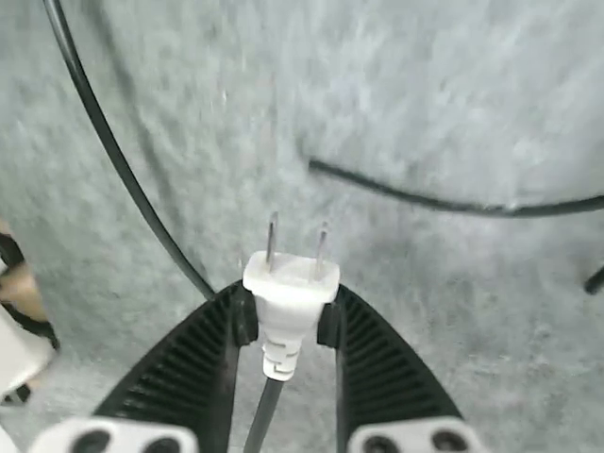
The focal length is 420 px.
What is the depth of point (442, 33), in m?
0.126
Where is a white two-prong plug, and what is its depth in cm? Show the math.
Pixel: (293, 287)
Edge pixels: (243, 273), (320, 313)
Size in the image = √((320 − 243)² + (313 − 273)²) = 87 px
Physical size ≈ 2.3 cm
Depth = focal length × physical size ÷ size in the image = 420 × 2.3 ÷ 87 = 11.1 cm
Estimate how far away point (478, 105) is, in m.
0.134
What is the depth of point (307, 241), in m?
0.170
